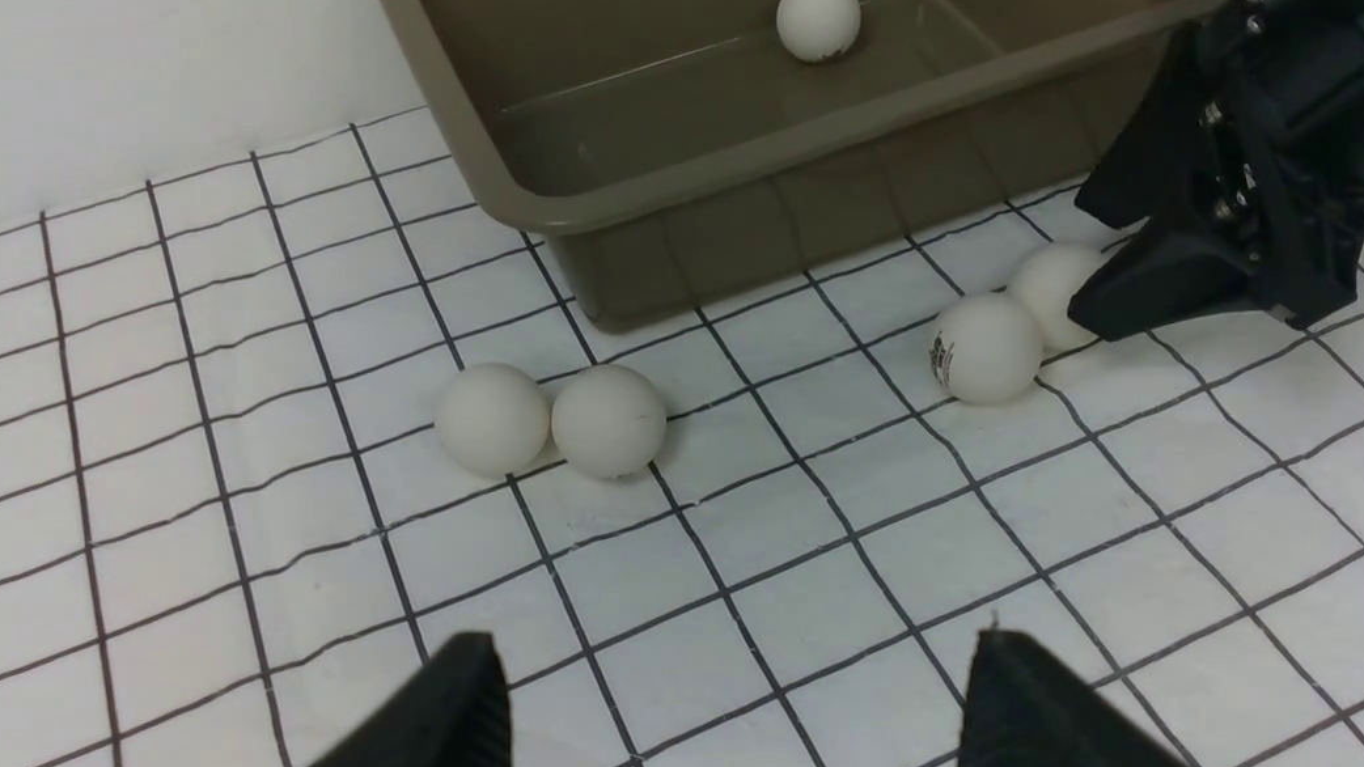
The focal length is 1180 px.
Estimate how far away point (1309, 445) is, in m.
0.423
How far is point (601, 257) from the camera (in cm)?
42.1
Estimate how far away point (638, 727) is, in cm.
36.4
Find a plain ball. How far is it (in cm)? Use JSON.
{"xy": [606, 412], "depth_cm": 40.6}
